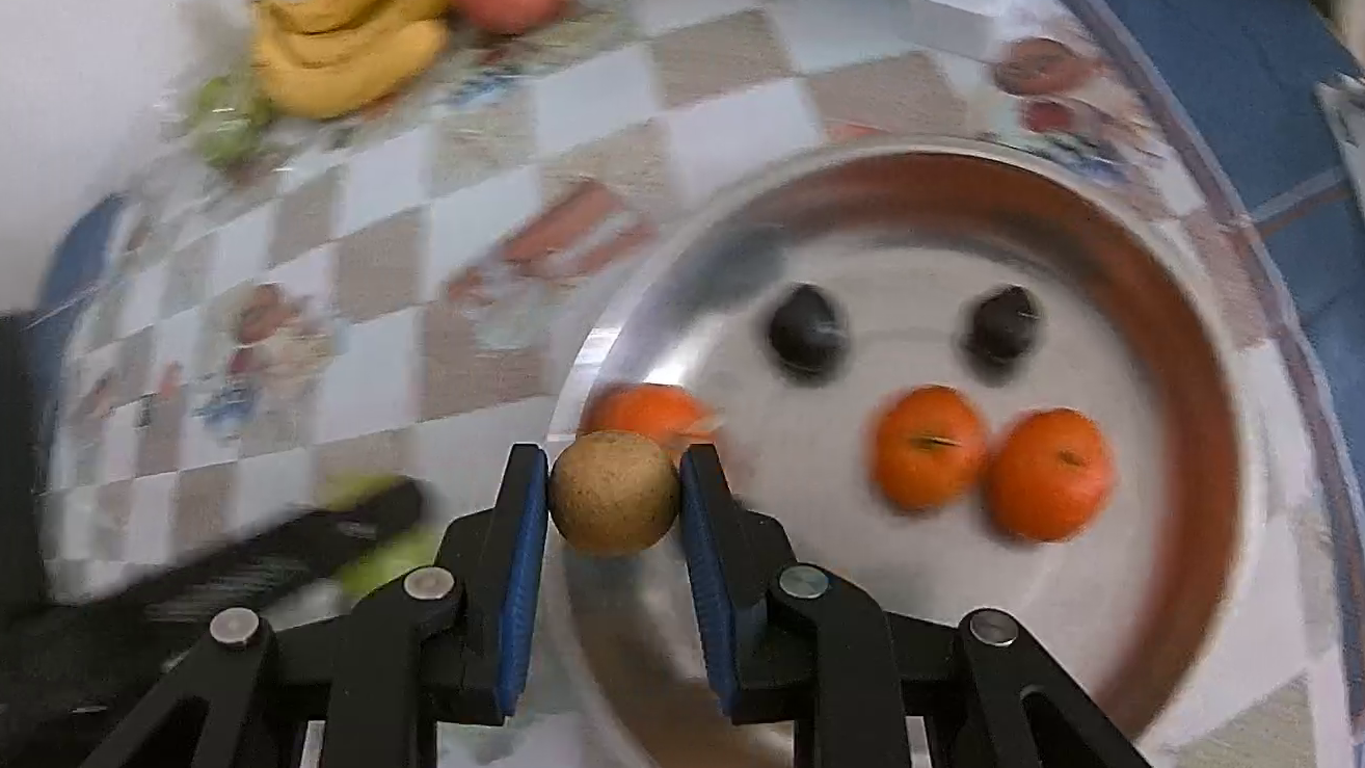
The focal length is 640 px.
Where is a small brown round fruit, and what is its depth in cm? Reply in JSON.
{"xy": [611, 493], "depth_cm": 11.1}
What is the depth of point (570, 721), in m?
0.185
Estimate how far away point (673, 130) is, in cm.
28.4
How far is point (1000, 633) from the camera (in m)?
0.064
